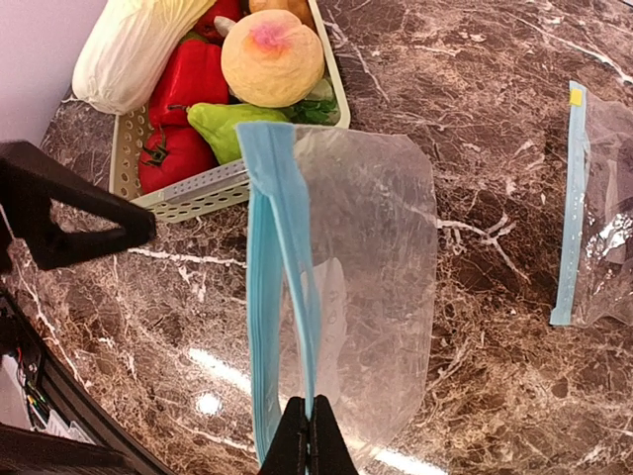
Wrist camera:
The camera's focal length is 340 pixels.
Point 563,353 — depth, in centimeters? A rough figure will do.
20 cm
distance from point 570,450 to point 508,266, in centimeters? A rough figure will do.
17 cm
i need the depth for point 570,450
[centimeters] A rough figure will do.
18 cm
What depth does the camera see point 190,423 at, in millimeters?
283 mm
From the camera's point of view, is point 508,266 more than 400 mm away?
No
